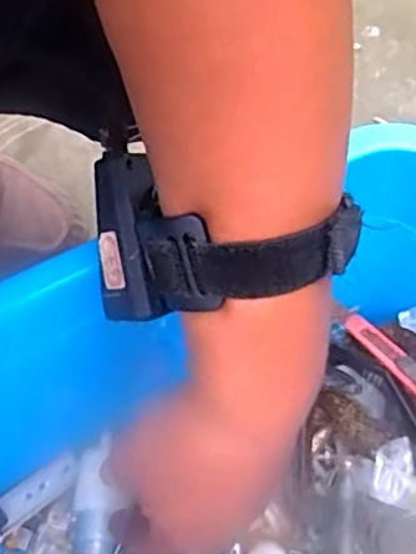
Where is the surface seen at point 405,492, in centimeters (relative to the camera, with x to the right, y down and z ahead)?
(10.1, 11.0, 38.5)

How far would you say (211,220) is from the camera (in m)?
0.250

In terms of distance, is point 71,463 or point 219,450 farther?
point 71,463

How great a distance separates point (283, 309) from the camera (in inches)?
10.24

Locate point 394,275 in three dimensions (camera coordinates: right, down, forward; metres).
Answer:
(0.110, -0.001, 0.443)

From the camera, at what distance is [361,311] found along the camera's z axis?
0.470m

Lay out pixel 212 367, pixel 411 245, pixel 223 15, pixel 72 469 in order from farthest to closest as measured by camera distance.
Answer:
pixel 72 469
pixel 411 245
pixel 212 367
pixel 223 15

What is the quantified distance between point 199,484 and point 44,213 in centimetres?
33.2

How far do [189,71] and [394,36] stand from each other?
51.8 cm

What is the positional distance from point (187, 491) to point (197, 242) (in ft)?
0.382

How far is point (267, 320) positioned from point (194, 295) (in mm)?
27

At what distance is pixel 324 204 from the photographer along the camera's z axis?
10.22 inches

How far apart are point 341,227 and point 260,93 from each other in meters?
0.058

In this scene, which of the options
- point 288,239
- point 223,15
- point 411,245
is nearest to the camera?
point 223,15

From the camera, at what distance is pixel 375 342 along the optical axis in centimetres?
44.8

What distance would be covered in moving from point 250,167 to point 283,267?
36mm

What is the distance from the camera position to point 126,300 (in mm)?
314

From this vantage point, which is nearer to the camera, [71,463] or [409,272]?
[409,272]

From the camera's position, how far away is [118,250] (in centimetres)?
30.7

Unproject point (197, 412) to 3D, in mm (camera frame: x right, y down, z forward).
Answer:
(-4, 53, 290)

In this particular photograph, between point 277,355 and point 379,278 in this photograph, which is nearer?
point 277,355

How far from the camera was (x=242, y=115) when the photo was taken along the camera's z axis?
22.8 centimetres

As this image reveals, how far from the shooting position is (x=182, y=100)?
0.234 meters
